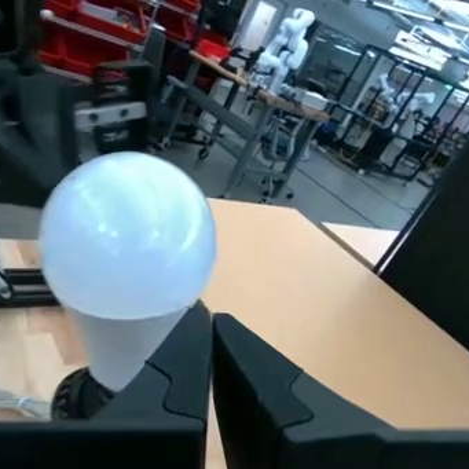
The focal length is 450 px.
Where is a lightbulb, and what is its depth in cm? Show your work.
Location: (128, 224)
Edge pixels: (70, 312), (184, 172)
Size in the image = √((184 − 70)² + (312 − 172)²) = 181 px
True size ≈ 5.5 cm
Depth = focal length × true size ÷ size in the image = 450 × 5.5 ÷ 181 = 13.7 cm
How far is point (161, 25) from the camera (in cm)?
377.4
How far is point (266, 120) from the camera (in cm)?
345.7
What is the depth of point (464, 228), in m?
1.204
